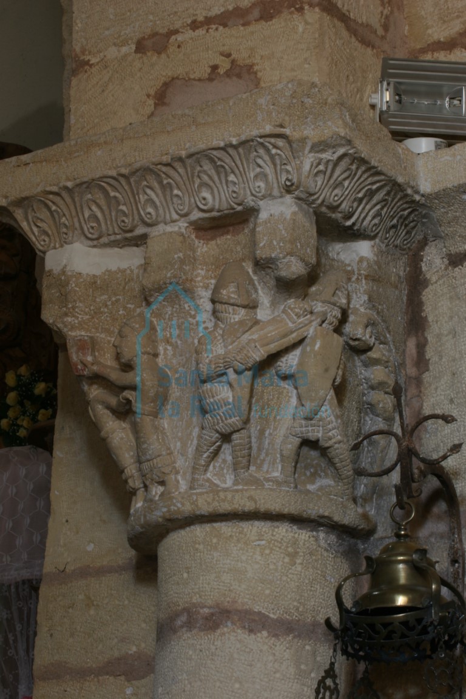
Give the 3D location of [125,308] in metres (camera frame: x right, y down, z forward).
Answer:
(-0.25, -0.10, 5.61)

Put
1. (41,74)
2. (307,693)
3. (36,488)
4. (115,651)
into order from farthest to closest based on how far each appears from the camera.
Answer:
1. (41,74)
2. (36,488)
3. (115,651)
4. (307,693)

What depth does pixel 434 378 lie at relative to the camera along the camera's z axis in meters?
5.67

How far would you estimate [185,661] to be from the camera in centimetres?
496

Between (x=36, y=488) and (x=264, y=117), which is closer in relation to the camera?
(x=264, y=117)

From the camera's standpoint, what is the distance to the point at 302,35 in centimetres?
542

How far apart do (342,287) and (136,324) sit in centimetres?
48

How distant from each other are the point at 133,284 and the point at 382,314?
1.94ft

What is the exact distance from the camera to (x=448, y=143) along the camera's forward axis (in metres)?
5.81

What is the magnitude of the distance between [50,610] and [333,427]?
1.34 m

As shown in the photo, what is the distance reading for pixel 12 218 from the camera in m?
5.88

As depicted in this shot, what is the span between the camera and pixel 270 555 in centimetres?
500

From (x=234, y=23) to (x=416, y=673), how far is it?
5.15ft

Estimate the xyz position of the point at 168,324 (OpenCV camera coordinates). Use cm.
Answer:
(-15, -6, 541)

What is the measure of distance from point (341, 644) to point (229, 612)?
25 centimetres

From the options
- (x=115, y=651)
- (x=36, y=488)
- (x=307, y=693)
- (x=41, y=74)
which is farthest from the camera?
(x=41, y=74)

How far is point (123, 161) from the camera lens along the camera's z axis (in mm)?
5410

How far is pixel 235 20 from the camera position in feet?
18.4

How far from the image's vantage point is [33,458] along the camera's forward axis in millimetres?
8164

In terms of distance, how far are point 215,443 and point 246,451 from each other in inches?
3.2

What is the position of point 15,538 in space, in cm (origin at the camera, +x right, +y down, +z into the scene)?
(-71, 61, 775)

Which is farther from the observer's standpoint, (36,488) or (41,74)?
(41,74)
